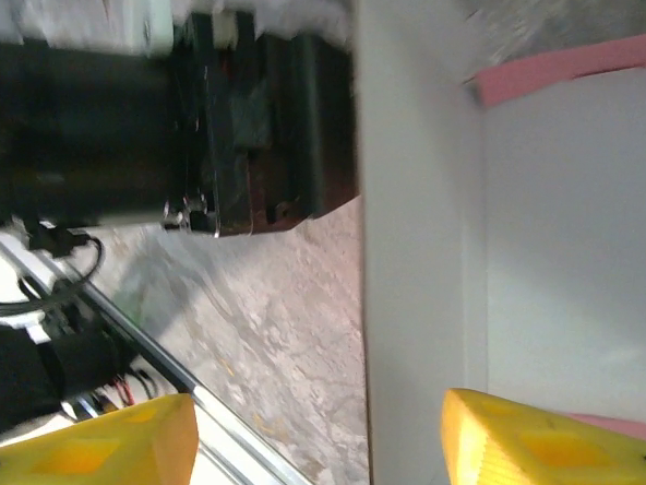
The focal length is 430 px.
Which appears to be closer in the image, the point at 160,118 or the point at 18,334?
the point at 160,118

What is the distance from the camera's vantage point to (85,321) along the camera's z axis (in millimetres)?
415

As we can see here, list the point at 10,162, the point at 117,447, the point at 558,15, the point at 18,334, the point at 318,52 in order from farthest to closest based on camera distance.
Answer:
1. the point at 18,334
2. the point at 558,15
3. the point at 318,52
4. the point at 10,162
5. the point at 117,447

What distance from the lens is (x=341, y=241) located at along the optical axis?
1.001 feet

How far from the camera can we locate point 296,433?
33.2 centimetres

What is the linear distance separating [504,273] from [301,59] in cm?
18.8

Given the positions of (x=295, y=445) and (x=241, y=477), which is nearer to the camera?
(x=295, y=445)

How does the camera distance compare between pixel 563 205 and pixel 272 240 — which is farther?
pixel 272 240

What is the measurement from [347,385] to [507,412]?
0.244 meters

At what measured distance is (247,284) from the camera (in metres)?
0.343

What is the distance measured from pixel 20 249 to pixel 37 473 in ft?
1.720

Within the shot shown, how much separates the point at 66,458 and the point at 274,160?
0.304ft

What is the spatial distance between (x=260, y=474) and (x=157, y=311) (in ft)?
0.554

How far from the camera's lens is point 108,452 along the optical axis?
0.068 m

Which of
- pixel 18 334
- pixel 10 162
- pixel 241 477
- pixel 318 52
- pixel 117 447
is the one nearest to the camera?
pixel 117 447

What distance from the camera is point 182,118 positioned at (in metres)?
0.126

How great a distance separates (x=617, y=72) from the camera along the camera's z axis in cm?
22.9

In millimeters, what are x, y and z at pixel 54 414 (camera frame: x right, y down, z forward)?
(-216, 138, 332)

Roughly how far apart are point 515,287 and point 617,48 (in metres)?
0.139

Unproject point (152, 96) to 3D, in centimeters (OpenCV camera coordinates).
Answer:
(-4.9, -4.2, 12.2)

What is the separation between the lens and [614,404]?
0.238 m

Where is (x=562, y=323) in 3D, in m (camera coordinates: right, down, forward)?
(0.139, 0.047, 0.248)

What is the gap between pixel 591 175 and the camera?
0.777 ft
